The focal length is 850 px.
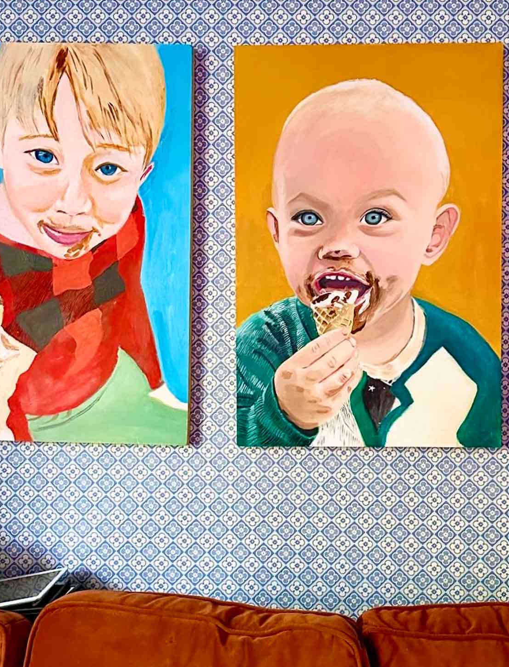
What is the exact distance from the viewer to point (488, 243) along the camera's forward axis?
78.4 inches

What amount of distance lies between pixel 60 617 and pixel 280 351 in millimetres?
781

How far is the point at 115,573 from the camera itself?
2.06 m

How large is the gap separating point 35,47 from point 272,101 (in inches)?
23.0

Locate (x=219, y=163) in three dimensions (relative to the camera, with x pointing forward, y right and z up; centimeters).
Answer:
(209, -8, 40)

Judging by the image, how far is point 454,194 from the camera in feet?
6.57

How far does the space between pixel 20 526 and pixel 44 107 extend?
1017 millimetres

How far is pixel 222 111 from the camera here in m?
2.10

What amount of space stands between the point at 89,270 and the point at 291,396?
0.57 meters

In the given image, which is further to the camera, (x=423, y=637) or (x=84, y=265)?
(x=84, y=265)

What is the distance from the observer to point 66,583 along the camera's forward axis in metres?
2.03

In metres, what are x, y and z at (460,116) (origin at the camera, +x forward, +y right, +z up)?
(2.01, 0.48, 0.50)

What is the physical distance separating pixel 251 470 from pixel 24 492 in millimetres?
567

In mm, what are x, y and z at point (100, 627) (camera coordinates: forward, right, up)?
(1647, -307, -584)

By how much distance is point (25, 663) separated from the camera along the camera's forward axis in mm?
1658

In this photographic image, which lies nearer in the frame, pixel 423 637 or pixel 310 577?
pixel 423 637

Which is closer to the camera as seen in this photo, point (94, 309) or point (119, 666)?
point (119, 666)

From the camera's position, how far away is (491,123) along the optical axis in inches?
79.0

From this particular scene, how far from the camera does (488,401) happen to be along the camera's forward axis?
197 centimetres

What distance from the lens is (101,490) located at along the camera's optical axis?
207 cm

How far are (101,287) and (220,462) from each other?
0.51m
